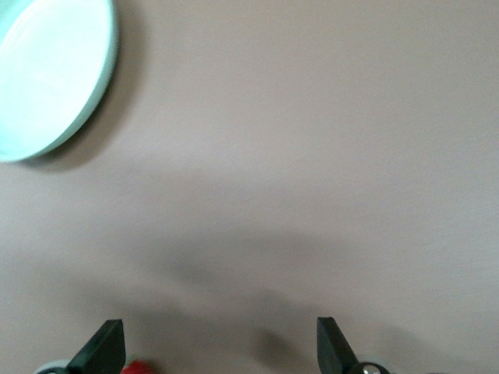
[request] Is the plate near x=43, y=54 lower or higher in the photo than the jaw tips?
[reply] higher
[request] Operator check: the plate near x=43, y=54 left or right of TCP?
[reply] left
